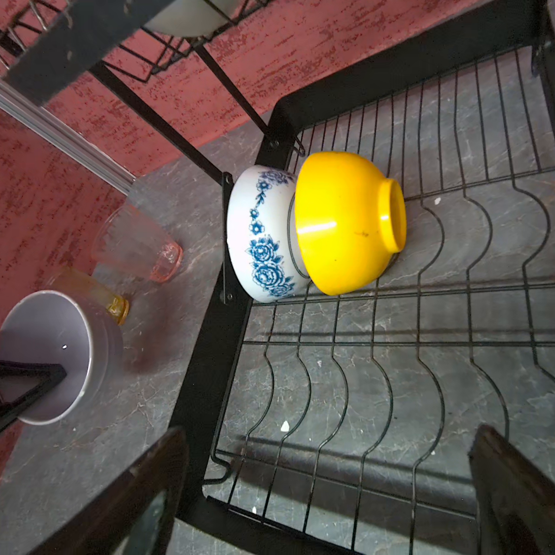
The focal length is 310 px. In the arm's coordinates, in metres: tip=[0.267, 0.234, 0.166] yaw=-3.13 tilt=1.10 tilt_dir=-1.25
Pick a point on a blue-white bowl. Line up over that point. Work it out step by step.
Blue-white bowl: at (262, 241)
Going straight down, the gripper lands at: (442, 460)
Offset right in the image ≈ -0.083 m
Offset up in the image ≈ 0.136 m
Image right, in the arm's axes = (cos(yaw), sin(yaw)) = (cos(-3.13), sin(-3.13)) = (-1.000, -0.012)
Image up, in the arm's axes = (-sin(yaw), cos(yaw)) = (0.012, -1.000)
Move = offset right × image right + offset up × image up = -0.083 × (-1.000, -0.012) + 0.136 × (0.012, -1.000) = (0.085, -0.135) m
Goal = tip + move = (0.267, 0.234) + (0.085, -0.135) = (0.352, 0.099) m
Length of the move = √(0.085² + (-0.135)²) = 0.160 m
Lined up already (within 0.02 m)? 0.160 ≥ 0.02, so no
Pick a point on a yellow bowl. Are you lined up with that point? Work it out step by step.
Yellow bowl: at (347, 225)
Going straight down, the gripper lands at: (442, 460)
Offset right in the image ≈ -0.015 m
Offset up in the image ≈ 0.127 m
Image right, in the arm's axes = (cos(yaw), sin(yaw)) = (cos(-3.13), sin(-3.13)) = (-1.000, -0.012)
Image up, in the arm's axes = (-sin(yaw), cos(yaw)) = (0.012, -1.000)
Move = offset right × image right + offset up × image up = -0.015 × (-1.000, -0.012) + 0.127 × (0.012, -1.000) = (0.017, -0.127) m
Goal = tip + move = (0.267, 0.234) + (0.017, -0.127) = (0.284, 0.107) m
Length of the move = √(0.017² + (-0.127)²) = 0.128 m
Lined up (within 0.02 m)? 0.128 ≥ 0.02, so no
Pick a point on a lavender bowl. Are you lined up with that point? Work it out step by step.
Lavender bowl: at (44, 345)
Going straight down, the gripper lands at: (442, 460)
Offset right in the image ≈ -0.379 m
Offset up in the image ≈ 0.109 m
Image right, in the arm's axes = (cos(yaw), sin(yaw)) = (cos(-3.13), sin(-3.13)) = (-1.000, -0.012)
Image up, in the arm's axes = (-sin(yaw), cos(yaw)) = (0.012, -1.000)
Move = offset right × image right + offset up × image up = -0.379 × (-1.000, -0.012) + 0.109 × (0.012, -1.000) = (0.380, -0.104) m
Goal = tip + move = (0.267, 0.234) + (0.380, -0.104) = (0.647, 0.130) m
Length of the move = √(0.380² + (-0.104)²) = 0.394 m
Lined up (within 0.02 m)? 0.394 ≥ 0.02, so no
